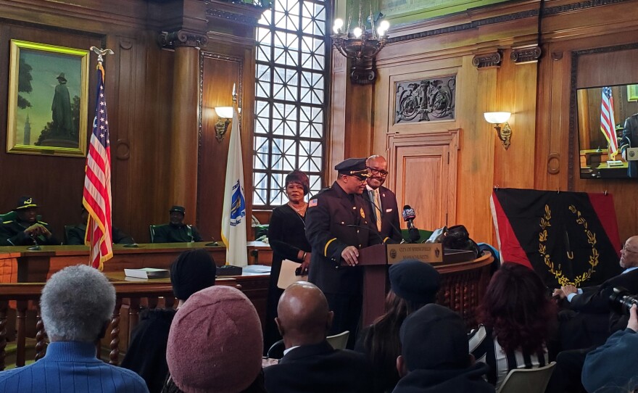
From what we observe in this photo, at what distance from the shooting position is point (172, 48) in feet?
29.4

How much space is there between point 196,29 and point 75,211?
8.75 ft

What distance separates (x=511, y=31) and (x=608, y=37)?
1.29m

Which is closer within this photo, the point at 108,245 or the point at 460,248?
the point at 108,245

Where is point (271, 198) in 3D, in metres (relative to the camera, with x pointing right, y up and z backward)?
(-0.72, -0.03, -10.79)

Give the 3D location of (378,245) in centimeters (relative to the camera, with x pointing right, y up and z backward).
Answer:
(33, -27, -397)

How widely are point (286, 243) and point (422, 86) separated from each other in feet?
20.3

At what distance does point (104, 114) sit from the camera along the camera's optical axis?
5516mm

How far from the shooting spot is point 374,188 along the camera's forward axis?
209 inches

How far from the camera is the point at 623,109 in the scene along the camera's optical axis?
850cm

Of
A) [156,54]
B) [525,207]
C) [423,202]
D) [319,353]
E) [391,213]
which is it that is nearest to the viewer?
[319,353]

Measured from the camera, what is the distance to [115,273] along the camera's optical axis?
5.61 metres

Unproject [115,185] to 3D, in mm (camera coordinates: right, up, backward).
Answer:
(-2472, 137, -8617)

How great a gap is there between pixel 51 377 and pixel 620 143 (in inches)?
321

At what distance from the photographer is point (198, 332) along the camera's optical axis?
1453 millimetres

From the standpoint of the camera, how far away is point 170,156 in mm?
8977

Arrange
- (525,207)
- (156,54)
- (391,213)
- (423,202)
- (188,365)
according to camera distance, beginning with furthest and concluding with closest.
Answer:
1. (423,202)
2. (156,54)
3. (525,207)
4. (391,213)
5. (188,365)

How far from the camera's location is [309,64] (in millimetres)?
11438

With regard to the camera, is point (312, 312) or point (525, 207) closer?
point (312, 312)

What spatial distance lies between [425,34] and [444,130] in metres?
1.52

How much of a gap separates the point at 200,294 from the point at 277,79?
9674 millimetres

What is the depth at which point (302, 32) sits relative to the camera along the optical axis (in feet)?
37.3

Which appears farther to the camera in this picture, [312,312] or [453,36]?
[453,36]
